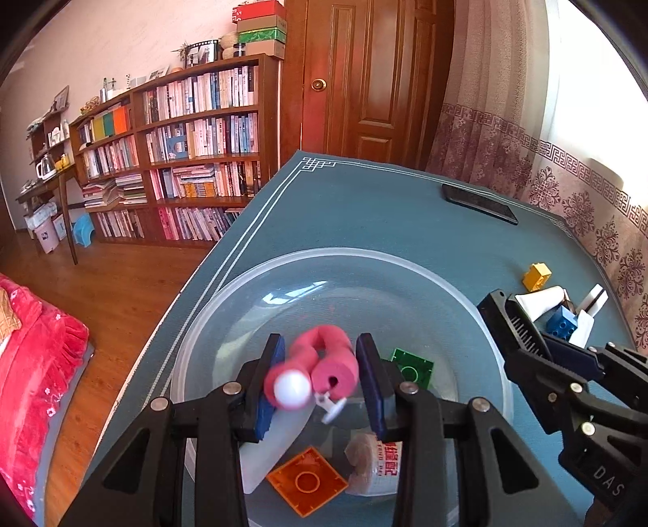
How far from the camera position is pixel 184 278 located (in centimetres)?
125.9

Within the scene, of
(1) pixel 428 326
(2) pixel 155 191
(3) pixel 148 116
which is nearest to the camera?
(1) pixel 428 326

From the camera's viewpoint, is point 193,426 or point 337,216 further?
point 337,216

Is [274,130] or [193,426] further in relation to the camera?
[274,130]

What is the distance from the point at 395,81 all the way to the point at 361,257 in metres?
1.218

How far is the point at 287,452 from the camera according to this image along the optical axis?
123 millimetres

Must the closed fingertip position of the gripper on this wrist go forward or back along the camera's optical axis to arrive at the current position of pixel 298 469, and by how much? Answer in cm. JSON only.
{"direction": "back", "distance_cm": 2.9}

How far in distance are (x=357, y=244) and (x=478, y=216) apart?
0.262 metres

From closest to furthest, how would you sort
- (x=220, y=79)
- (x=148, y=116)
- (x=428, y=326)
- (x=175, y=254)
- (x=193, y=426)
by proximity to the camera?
(x=193, y=426), (x=428, y=326), (x=220, y=79), (x=148, y=116), (x=175, y=254)

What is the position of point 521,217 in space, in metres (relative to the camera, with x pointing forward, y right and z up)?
(0.394, 0.437, 0.128)

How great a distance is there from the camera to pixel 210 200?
4.132ft

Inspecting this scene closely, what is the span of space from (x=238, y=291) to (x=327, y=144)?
1.213m

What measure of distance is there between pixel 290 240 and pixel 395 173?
1.040ft

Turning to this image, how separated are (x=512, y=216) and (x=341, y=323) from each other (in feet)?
1.437

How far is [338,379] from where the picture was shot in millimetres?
90

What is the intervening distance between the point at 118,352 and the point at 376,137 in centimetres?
167.7

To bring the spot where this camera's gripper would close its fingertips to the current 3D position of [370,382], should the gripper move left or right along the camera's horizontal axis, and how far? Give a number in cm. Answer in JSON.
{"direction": "right", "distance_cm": 1.9}

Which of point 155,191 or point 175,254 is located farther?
point 175,254

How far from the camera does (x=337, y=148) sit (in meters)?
1.170

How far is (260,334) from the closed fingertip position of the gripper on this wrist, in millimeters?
69

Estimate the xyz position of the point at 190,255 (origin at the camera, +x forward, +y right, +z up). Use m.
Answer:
(1.405, -0.804, 0.134)

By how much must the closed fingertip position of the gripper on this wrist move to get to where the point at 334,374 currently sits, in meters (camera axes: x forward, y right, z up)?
(-0.040, 0.006, -0.003)

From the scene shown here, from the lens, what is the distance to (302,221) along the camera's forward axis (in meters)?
0.314

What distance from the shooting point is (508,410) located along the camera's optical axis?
0.361 feet

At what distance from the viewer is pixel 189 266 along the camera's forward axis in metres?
1.335

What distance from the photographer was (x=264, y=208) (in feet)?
1.103

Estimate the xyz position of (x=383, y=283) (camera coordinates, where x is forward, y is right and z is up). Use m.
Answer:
(0.210, 0.055, -0.006)
